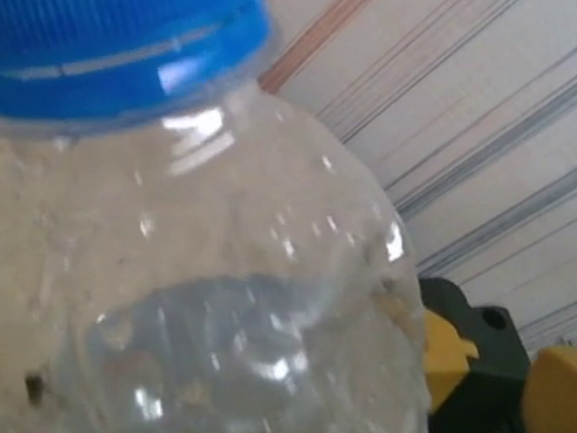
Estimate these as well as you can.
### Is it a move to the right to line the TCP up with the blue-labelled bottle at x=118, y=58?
No.

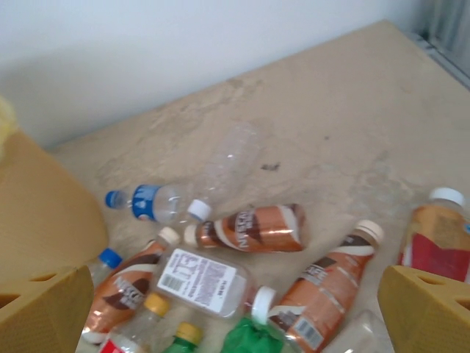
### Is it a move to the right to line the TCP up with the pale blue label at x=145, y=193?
No.

